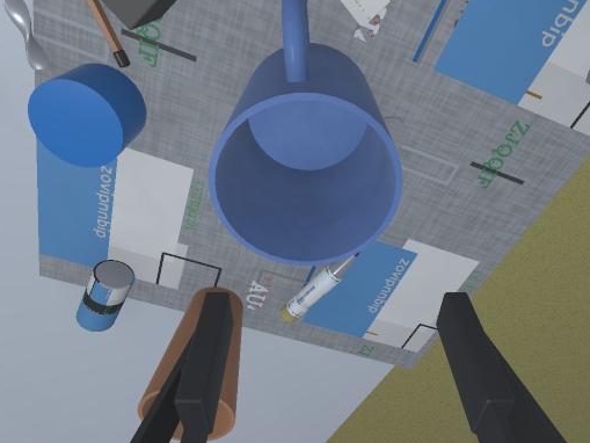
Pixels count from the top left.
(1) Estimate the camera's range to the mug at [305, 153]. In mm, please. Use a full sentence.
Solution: From where the picture was taken, the mug at [305, 153] is about 290 mm away.
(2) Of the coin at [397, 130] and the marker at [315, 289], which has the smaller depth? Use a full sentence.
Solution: From the camera's viewpoint, the closer of the coin at [397, 130] and the marker at [315, 289] is the coin.
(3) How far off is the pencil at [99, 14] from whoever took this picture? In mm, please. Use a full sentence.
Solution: The estimated depth of the pencil at [99, 14] from the camera is 244 mm.
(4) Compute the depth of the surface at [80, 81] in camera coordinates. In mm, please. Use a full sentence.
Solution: In camera coordinates, the surface at [80, 81] has a depth of 234 mm.
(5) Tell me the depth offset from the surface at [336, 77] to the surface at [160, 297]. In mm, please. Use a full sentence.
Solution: The surface at [160, 297] is farther from the camera than the surface at [336, 77] by 189 mm.
